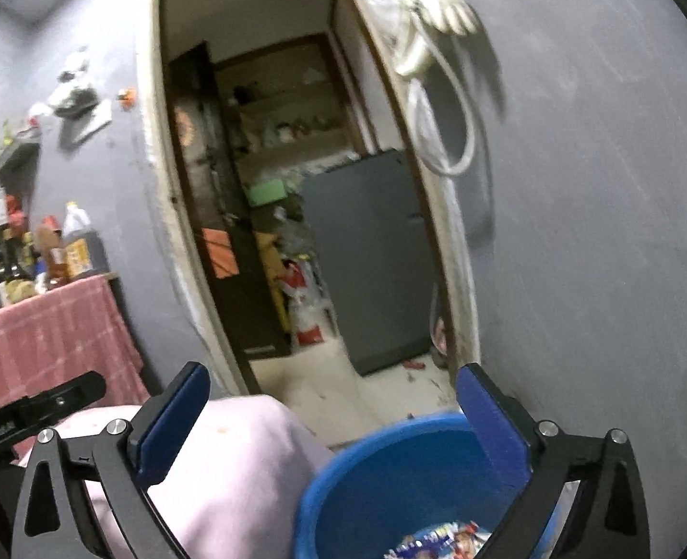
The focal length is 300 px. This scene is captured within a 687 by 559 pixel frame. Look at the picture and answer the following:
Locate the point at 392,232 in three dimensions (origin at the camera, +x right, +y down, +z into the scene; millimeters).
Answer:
(190, -181, 1118)

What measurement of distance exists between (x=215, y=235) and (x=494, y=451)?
5.300 ft

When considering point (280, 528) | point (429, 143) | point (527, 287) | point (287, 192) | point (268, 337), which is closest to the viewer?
point (280, 528)

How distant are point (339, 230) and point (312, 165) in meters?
1.03

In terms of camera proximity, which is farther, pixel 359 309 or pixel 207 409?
pixel 359 309

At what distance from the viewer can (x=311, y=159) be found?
190.6 cm

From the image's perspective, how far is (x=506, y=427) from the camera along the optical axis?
0.228 ft

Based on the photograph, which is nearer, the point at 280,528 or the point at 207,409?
the point at 280,528

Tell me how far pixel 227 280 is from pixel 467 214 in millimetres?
1283

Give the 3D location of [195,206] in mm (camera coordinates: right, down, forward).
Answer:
(-444, -221, 794)

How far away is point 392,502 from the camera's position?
1.134 feet

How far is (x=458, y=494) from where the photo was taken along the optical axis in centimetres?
34.5

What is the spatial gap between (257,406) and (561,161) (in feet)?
2.08

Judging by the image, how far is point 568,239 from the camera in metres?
0.45

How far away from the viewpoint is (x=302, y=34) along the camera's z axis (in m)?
1.62

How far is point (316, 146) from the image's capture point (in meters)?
1.89

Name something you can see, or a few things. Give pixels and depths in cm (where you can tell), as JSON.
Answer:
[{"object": "blue bucket", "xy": [369, 482], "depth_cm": 32.5}, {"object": "trash", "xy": [432, 552]}, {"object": "stand carrying bottles", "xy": [60, 327]}, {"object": "doorway", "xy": [255, 199], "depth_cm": 174.4}, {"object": "grey fridge", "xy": [369, 257], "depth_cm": 112.1}]

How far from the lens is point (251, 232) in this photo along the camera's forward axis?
60.60 inches
